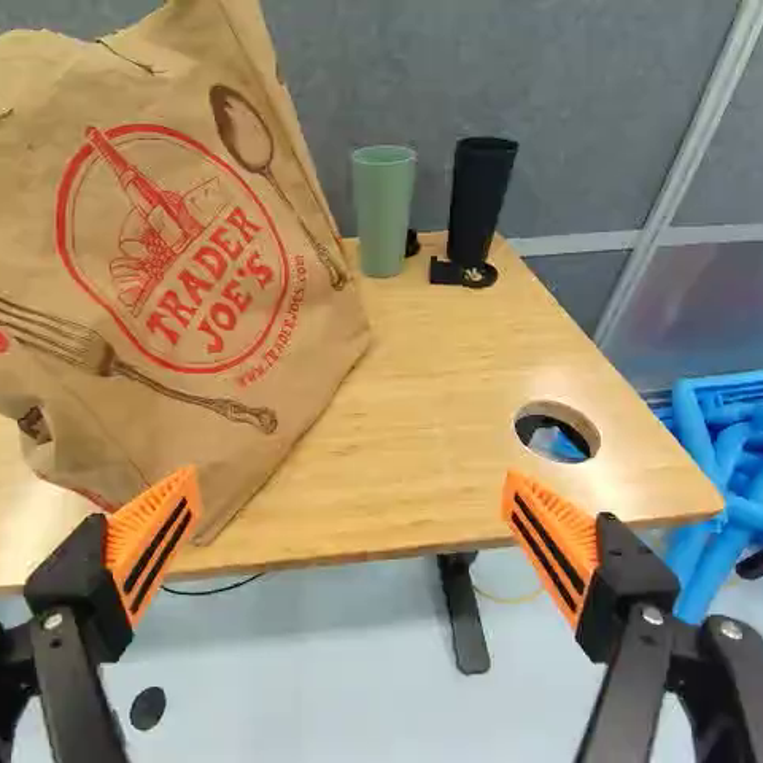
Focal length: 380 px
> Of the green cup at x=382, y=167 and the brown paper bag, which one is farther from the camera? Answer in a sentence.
That would be the green cup.
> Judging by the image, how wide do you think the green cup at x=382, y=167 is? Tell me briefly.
Probably around 7.8 centimeters.
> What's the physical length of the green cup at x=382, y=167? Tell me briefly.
Best guess, 20.7 centimeters.
